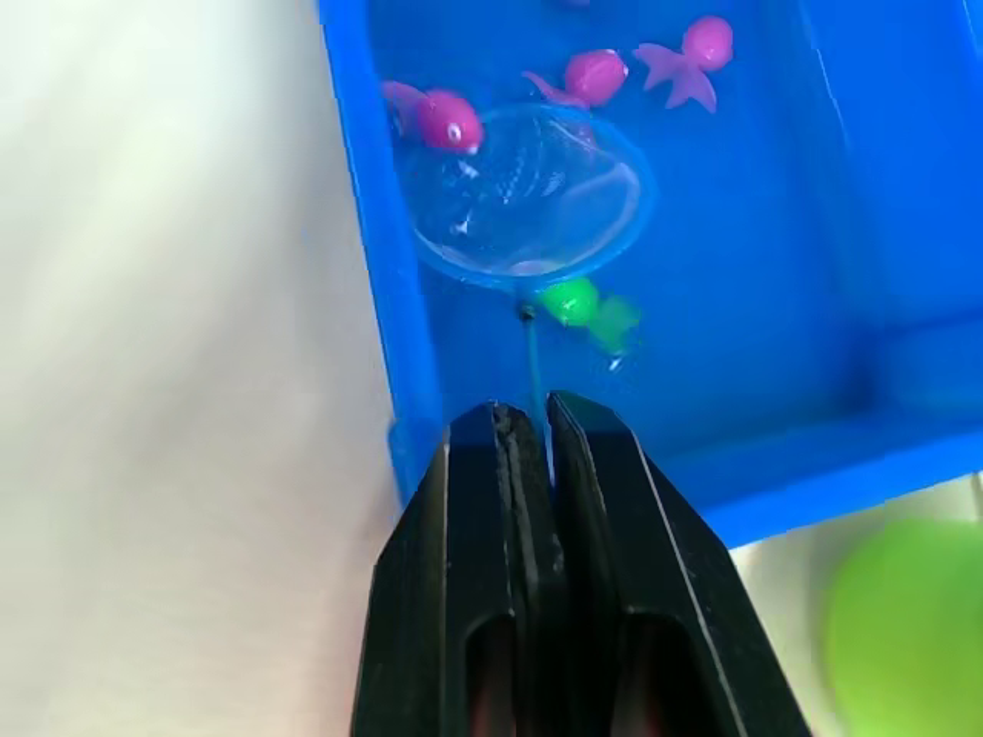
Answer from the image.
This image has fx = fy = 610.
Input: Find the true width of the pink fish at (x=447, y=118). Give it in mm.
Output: about 17 millimetres
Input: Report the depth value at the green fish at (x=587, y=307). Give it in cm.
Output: about 18.1 centimetres
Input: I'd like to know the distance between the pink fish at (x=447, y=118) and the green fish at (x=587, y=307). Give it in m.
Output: about 0.071 metres
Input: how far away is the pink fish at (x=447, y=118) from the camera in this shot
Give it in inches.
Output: about 7.1 inches
